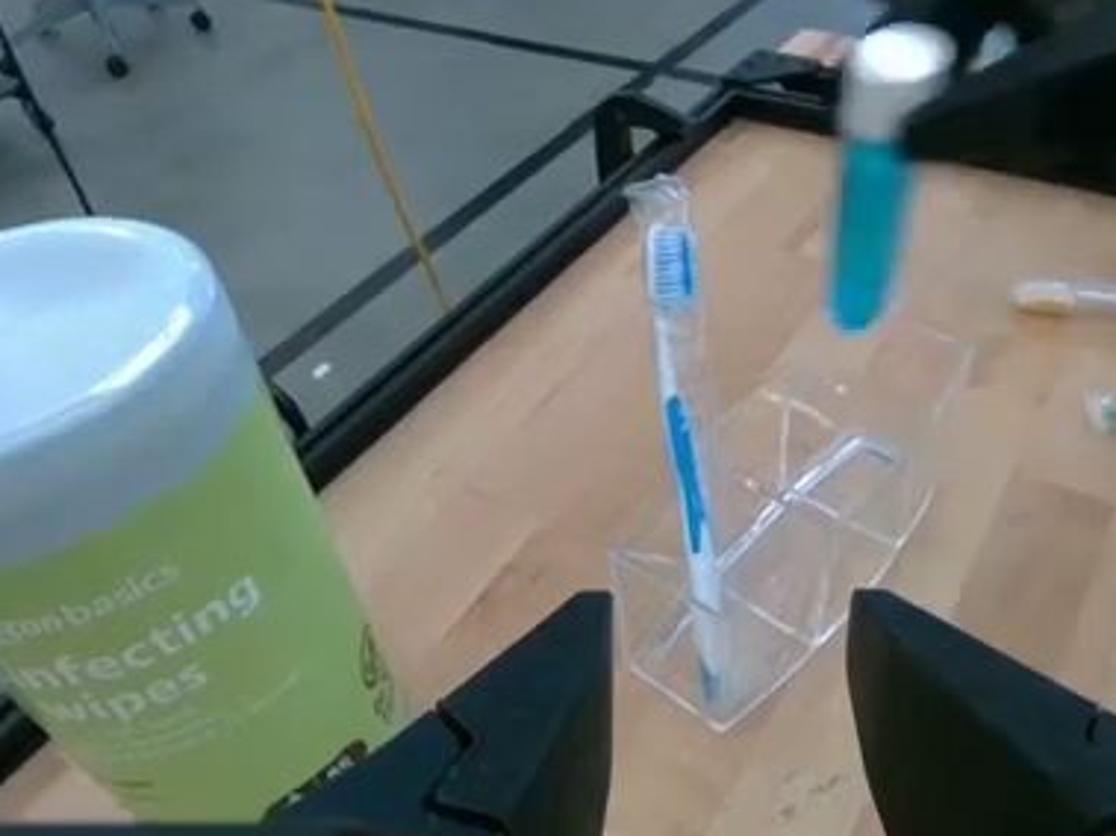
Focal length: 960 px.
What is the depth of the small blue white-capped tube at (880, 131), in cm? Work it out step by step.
Real size ≈ 9.0 cm
Edge pixels: (830, 317), (910, 25)
Apparent size = √((910 − 830)² + (317 − 25)²) = 303 px
Distance from the camera = focal length × real size ÷ apparent size = 960 × 9.0 ÷ 303 = 28.5 cm
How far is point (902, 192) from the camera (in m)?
0.27
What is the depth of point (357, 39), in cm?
311.5
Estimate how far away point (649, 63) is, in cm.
283.9
